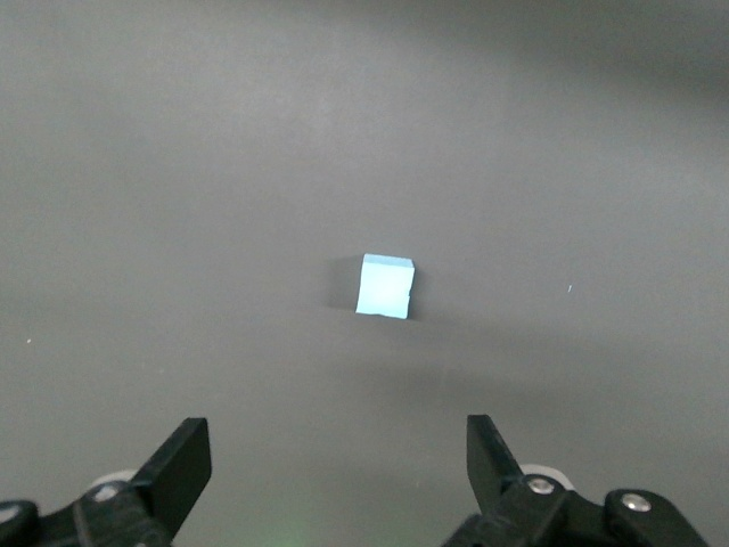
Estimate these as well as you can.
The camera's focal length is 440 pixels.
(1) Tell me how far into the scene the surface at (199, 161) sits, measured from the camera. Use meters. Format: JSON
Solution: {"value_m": 0.545}
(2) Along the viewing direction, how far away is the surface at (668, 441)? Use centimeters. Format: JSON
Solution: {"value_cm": 59.2}
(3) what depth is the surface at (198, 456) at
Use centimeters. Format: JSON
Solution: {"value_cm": 14.3}
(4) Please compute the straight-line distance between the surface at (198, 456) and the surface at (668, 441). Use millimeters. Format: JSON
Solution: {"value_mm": 664}
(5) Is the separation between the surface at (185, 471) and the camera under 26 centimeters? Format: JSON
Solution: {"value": true}
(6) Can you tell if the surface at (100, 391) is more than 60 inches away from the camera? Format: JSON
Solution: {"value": false}
